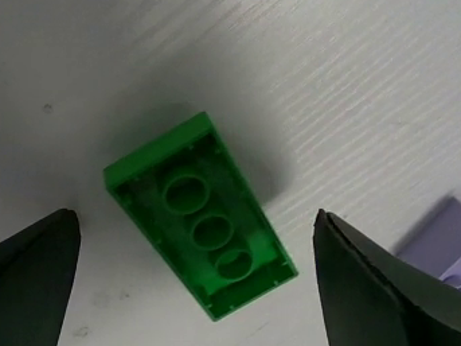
Question: Going by the image alone, is the lavender lego located at (456, 248) on the right or the left of the dark green lego located at (182, 189)?
Options: left | right
Answer: right

Question: On screen, must the lavender lego located at (456, 248) move down or up to reach the dark green lego located at (182, 189)?
Options: up | down
Answer: up

